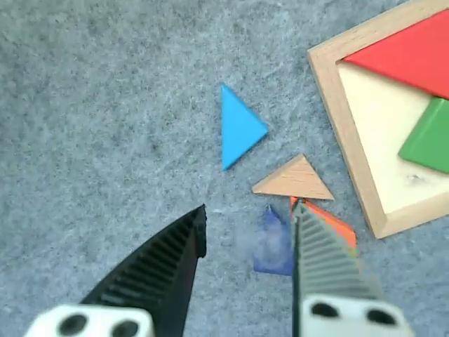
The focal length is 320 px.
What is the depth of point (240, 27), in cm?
15.3
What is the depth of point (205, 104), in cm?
16.9
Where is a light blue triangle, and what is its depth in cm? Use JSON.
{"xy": [240, 128], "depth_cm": 16.5}
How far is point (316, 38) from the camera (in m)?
0.154
